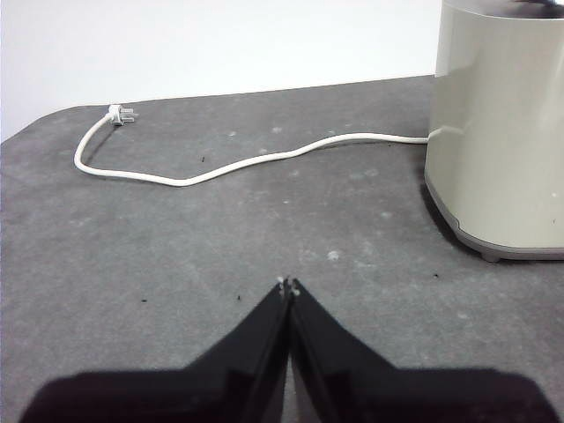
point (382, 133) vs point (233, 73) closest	point (382, 133)
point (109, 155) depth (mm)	548
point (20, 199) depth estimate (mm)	465
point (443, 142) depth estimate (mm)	326
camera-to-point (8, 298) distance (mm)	322
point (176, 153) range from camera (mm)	534
